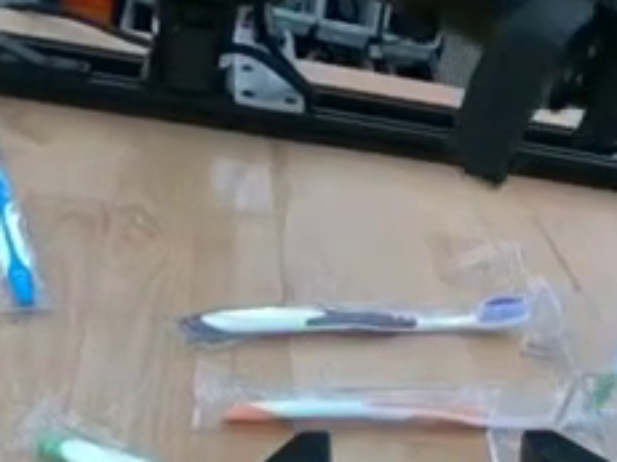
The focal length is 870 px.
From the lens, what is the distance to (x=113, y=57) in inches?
25.14

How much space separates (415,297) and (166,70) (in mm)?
252

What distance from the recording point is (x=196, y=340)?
403 mm

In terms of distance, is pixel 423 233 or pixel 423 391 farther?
pixel 423 233

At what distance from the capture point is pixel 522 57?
0.243 meters

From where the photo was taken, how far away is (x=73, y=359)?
0.374 m

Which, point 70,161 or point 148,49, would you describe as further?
point 148,49

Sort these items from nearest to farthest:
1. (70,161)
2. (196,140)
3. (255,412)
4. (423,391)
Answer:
(255,412) < (423,391) < (70,161) < (196,140)

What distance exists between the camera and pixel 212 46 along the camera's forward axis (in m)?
0.608

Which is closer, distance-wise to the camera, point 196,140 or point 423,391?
point 423,391

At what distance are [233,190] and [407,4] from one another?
0.272m

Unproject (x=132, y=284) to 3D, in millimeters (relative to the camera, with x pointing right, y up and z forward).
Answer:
(-87, -28, 433)

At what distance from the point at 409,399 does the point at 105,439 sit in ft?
0.455

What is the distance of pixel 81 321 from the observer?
39.8 cm

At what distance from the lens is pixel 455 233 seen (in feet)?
1.825

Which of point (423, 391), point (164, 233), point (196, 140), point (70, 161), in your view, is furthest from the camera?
point (196, 140)

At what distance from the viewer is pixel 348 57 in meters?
2.270

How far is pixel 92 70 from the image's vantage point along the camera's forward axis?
0.620m

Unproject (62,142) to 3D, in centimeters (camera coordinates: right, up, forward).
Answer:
(-15.5, 5.4, 56.2)

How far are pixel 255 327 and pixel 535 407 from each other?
0.460 feet

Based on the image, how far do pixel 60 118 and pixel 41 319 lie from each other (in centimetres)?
23.0

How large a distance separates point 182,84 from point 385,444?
339 mm

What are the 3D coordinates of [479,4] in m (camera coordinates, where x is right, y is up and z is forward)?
(0.053, 0.070, 0.274)
